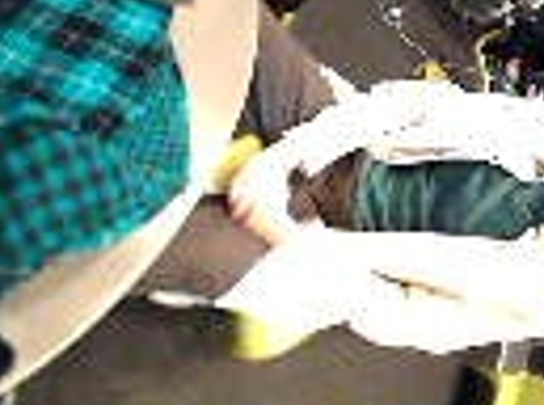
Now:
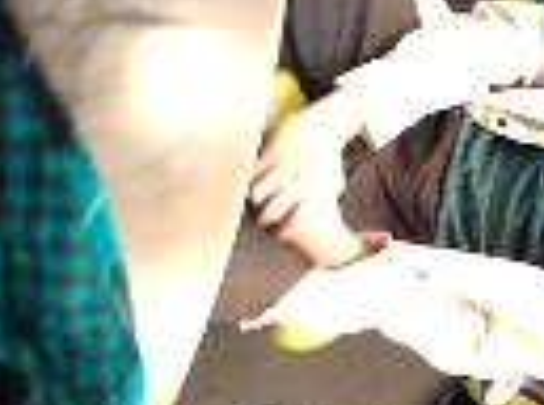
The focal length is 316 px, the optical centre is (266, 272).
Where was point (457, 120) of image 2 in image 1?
[362, 157]
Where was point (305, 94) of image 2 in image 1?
[263, 146]
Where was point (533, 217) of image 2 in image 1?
[421, 206]
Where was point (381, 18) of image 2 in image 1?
[311, 100]
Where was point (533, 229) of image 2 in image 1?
[422, 214]
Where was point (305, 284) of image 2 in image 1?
[265, 262]
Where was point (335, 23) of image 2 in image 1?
[283, 104]
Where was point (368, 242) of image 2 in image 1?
[306, 227]
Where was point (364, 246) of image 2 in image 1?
[304, 228]
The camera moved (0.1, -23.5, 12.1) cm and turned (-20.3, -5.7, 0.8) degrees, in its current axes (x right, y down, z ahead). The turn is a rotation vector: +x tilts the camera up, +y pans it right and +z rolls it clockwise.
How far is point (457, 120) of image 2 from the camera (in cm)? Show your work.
In image 1: (362, 157)
Lens distortion: too large to triangulate
Estimated depth ≈ 34.7 cm
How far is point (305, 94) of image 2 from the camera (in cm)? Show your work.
In image 1: (263, 146)
Lens distortion: too large to triangulate
Estimated depth ≈ 41.4 cm
